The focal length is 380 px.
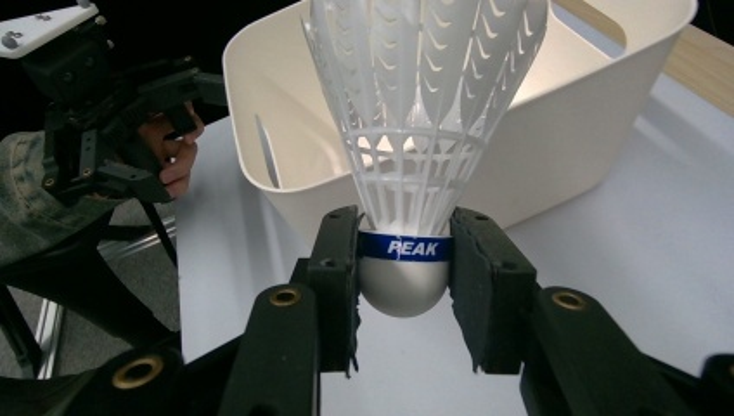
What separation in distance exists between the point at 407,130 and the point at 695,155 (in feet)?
1.124

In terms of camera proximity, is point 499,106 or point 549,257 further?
point 549,257

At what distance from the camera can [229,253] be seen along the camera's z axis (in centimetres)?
36.0

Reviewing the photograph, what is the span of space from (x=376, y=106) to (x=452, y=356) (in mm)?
236

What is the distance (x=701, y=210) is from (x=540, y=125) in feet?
0.568

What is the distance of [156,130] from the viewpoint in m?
0.336

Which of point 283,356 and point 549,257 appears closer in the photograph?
point 283,356

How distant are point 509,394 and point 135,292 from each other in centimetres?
130.8

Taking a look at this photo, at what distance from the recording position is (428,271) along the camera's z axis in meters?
0.081

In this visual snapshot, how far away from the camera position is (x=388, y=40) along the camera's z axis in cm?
6.5

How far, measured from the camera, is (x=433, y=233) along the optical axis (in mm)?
79

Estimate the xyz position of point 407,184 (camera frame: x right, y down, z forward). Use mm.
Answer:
(8, -5, 74)

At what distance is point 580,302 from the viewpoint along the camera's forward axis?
6.6 centimetres

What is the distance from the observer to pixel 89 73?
0.260 m

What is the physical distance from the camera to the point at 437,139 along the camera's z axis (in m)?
0.070

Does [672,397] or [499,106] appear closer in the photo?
[672,397]

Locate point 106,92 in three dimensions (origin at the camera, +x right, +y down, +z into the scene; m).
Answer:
(-0.190, -0.084, 0.273)

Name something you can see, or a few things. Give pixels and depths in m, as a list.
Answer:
- white plastic shuttlecock (424, 104): 0.068 m
